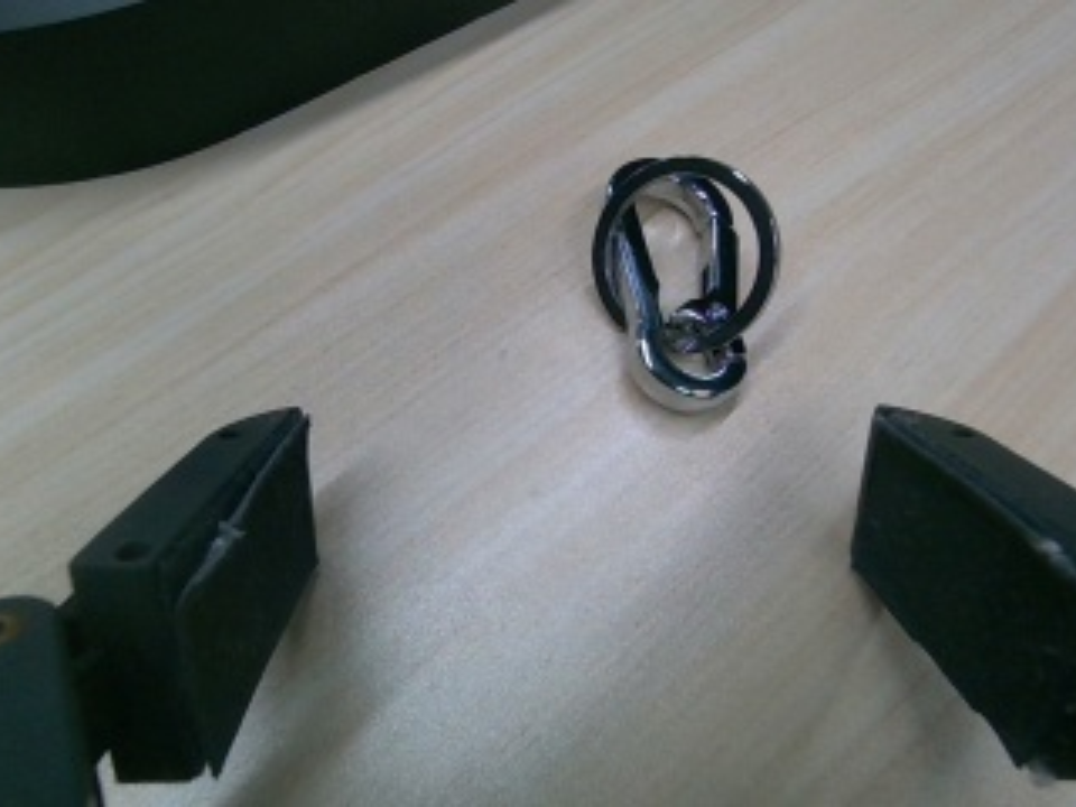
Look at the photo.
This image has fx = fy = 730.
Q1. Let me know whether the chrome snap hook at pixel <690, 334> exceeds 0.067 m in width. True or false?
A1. false

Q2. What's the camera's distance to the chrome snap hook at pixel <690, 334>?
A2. 0.116 m or so.

